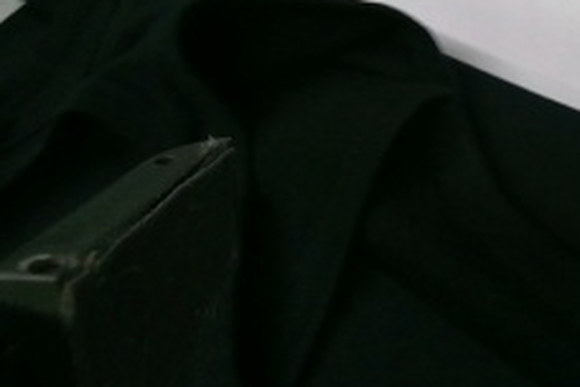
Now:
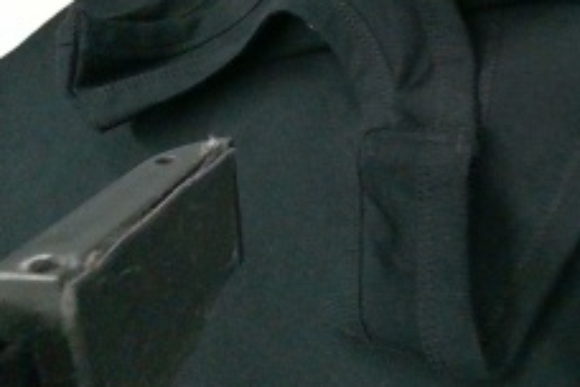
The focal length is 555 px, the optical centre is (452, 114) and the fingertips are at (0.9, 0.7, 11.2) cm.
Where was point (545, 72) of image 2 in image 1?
[305, 136]
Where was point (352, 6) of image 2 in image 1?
[141, 97]
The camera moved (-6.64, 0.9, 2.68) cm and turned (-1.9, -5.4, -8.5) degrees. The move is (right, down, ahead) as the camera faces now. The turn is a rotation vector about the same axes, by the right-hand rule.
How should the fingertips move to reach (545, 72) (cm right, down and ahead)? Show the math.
Match in image 1: (305, 136)
Lens distortion: small
With the camera's turn undone = (305, 136) rotated by (1.9, 5.4, 8.5) degrees = (359, 100)
Disparity in x = 359 - 545 = -186 px
Pixels from centre = 359 - 452 = -93 px
Depth = (focal length * move right - pixels from centre * move ahead) / disparity = (555 * (-6.64) - (-93) * 2.68) / (-186) = (-3685.2 - (-249.24)) / (-186) = -3435.96 / (-186) = 18.5 cm
Right of the camera = (x - centre x) * depth / focal length = (545 - 452) * 18.5 / 555 = 3.1 cm
Down from the camera = (y - centre y) * depth / focal length = (72 - 114) * 18.5 / 555 = -1.4 cm
From the fingertips = (right, down, depth) - fingertips = (3.1, -1.4, 18.5) - (0.9, 0.7, 11.2) = (2.2, -2.1, 7.3) cm
Would the fingertips close on that exact spot? no
